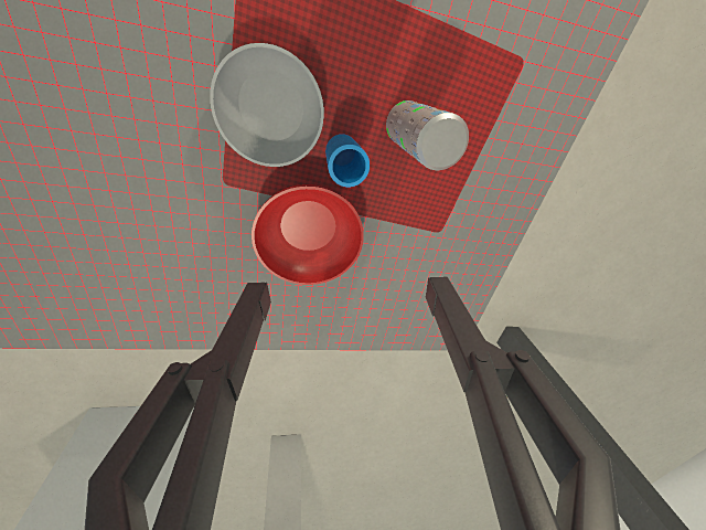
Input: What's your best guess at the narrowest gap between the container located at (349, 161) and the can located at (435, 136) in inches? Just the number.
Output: 1.6
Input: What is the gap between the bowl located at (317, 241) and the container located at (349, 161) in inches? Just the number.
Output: 0.7
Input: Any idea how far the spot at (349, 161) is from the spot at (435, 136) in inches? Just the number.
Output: 6.1
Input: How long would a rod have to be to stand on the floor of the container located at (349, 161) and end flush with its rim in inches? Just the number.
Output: 2.8
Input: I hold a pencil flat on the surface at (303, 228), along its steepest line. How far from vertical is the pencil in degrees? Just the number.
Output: 90
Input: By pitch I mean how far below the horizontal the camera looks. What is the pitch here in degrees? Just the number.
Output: 56
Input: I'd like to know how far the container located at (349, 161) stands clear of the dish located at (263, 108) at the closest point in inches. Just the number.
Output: 0.7
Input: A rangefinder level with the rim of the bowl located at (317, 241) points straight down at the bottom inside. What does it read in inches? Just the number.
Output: 1.7
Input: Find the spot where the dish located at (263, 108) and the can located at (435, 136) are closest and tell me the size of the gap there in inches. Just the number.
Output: 3.3
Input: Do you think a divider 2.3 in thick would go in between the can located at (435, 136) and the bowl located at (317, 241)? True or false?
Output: true
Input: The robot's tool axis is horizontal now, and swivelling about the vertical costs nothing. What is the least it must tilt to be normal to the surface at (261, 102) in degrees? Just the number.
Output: 90
